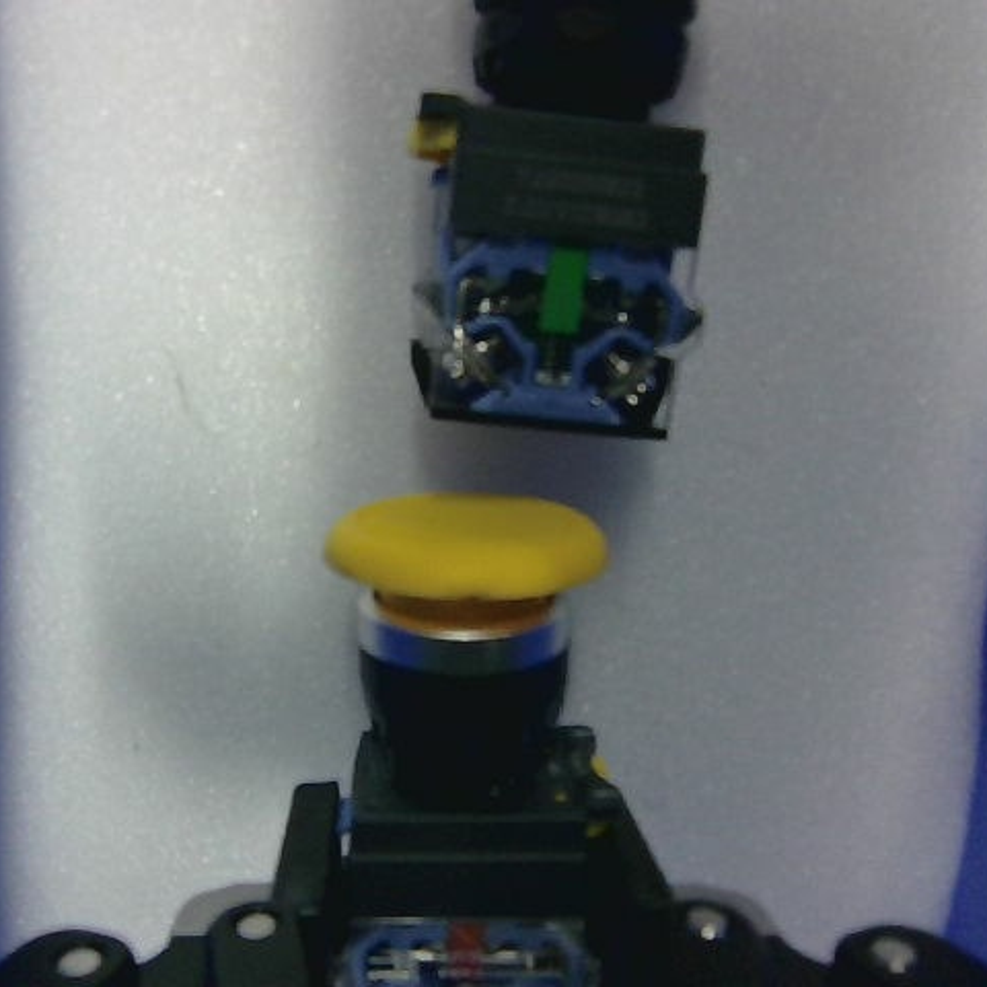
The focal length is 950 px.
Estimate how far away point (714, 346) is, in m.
0.155
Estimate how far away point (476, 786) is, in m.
0.130
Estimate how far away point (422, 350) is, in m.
0.131
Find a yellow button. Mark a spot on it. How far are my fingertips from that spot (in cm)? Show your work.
Where the fingertips would meet: pixel (470, 839), depth ≈ 16.0 cm
Yellow button: pixel (428, 545), depth ≈ 13.0 cm
Ahead = object depth - fingertip depth = 13.0 - 16.0 = -3.0 cm
Right of the fingertips ≈ -0.8 cm
Down from the fingertips ≈ -5.1 cm
Straight-line distance = sqrt(ahead^2 + right^2 + down^2) = sqrt((-3.0)^2 + (-0.8)^2 + (-5.1)^2) = 6.0 cm
